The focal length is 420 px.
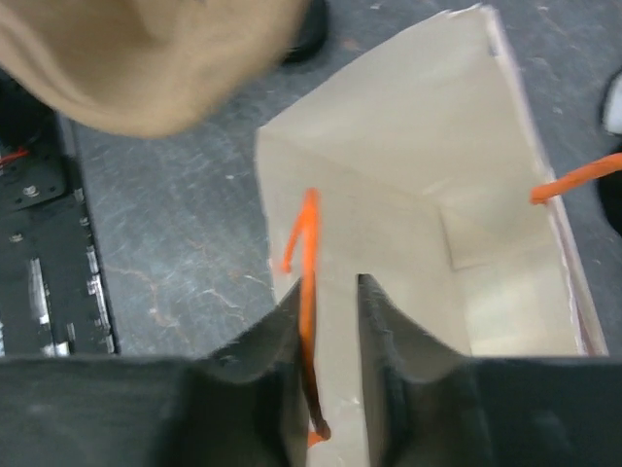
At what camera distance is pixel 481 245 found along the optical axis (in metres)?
0.398

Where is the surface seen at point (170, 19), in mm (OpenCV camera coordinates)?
(-42, -64, 129)

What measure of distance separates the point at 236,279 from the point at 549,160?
0.344 meters

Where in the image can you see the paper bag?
[397, 185]

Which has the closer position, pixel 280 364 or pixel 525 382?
pixel 525 382

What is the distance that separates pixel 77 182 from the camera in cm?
49.2

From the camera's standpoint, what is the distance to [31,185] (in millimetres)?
489

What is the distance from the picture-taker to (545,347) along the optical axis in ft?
1.231

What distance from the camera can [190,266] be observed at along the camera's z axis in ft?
1.481

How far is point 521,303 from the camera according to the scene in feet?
1.266

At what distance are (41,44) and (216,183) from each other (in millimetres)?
333

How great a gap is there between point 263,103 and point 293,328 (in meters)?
0.417

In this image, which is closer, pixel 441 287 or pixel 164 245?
pixel 441 287

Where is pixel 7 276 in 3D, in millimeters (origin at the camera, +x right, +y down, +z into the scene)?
(-328, 47, 477)

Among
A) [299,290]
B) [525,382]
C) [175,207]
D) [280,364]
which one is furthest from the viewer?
[175,207]

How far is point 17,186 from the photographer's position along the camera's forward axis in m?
0.492

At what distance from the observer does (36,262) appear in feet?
1.560

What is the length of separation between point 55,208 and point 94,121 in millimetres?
403
